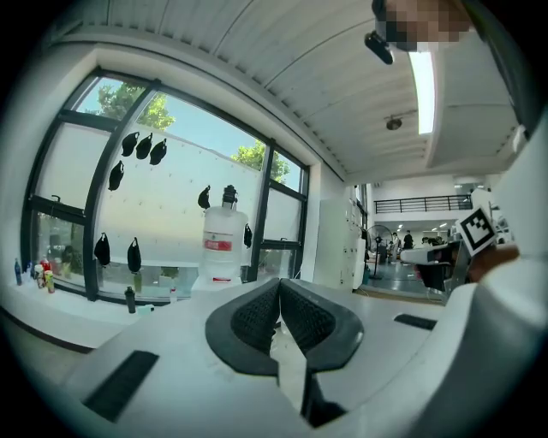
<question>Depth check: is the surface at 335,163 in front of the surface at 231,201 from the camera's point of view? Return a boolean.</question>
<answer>false</answer>
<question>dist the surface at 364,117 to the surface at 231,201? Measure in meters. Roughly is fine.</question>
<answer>2.0</answer>
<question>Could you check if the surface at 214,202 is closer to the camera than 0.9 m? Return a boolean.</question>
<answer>false</answer>
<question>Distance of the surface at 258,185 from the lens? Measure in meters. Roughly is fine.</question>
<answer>1.7</answer>
